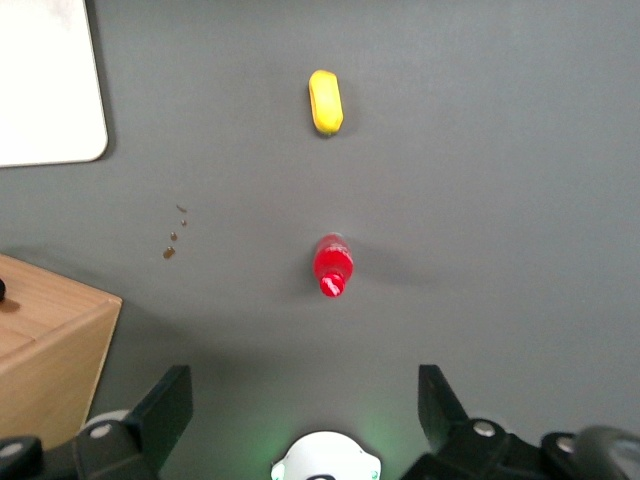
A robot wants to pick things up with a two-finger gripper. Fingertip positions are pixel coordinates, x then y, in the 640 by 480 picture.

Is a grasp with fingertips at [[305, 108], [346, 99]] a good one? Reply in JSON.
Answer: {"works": true}

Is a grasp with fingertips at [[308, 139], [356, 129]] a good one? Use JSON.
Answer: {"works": false, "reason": "slips"}

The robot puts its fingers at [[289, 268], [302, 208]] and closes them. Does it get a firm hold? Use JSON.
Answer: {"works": false, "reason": "misses"}

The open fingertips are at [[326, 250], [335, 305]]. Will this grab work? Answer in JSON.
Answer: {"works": true}

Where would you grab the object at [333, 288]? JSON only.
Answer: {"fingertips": [[304, 261], [362, 287]]}

